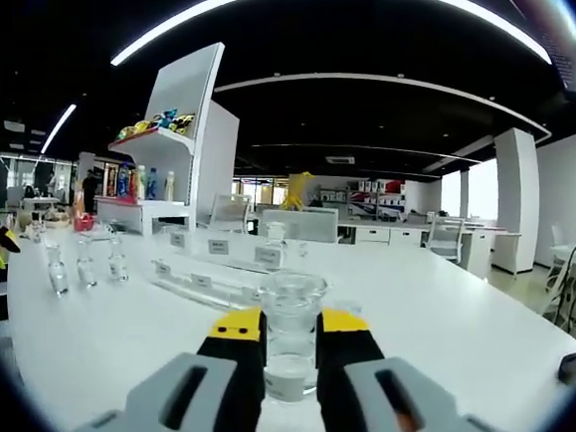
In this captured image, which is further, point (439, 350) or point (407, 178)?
point (407, 178)

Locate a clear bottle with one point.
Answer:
(290,331)

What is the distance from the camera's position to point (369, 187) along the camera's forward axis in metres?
5.118

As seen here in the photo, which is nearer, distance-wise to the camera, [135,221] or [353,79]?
[135,221]

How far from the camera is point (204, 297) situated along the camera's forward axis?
1.161 feet

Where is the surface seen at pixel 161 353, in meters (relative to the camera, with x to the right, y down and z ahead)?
(-0.160, 0.175, 0.184)

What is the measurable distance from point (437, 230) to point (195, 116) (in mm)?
2650

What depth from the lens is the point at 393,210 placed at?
493.5cm

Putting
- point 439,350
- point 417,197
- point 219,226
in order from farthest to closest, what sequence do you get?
1. point 417,197
2. point 219,226
3. point 439,350

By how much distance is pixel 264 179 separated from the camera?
5.435 metres

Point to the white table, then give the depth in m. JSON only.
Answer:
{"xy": [445, 317], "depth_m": 0.277}

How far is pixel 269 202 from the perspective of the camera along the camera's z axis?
5413 mm

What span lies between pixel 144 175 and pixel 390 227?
7.848 feet

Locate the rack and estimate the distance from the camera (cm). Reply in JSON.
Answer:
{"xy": [202, 282], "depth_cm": 35.8}

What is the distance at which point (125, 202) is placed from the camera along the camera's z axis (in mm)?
821

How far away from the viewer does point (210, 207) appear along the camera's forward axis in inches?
128.29

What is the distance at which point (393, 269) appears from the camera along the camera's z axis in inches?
24.14

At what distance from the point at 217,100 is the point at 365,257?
3.779 meters

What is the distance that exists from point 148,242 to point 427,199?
5967mm

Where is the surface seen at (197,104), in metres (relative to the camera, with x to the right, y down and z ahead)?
(-0.589, -0.712, 1.114)
